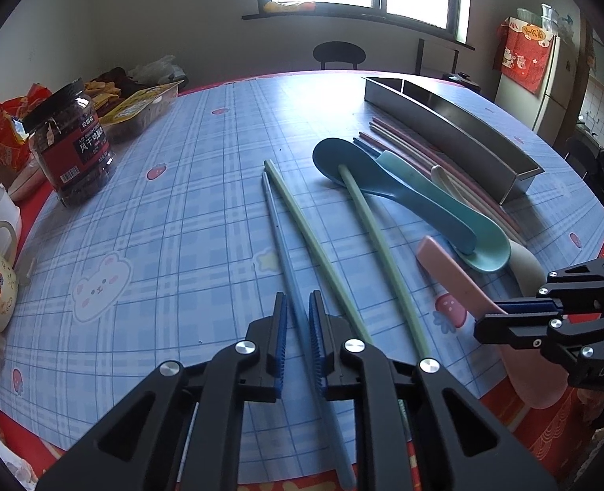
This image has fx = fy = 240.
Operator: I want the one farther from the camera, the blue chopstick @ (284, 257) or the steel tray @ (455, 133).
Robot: The steel tray is the more distant one.
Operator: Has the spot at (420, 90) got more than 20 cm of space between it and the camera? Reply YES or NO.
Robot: YES
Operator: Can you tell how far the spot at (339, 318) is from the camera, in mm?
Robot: Looks like 98 mm.
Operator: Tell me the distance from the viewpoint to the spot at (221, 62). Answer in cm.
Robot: That's 89.3 cm.
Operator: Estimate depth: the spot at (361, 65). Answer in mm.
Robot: Approximately 1074 mm.
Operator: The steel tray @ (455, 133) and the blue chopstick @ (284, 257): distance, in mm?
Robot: The distance is about 222 mm.
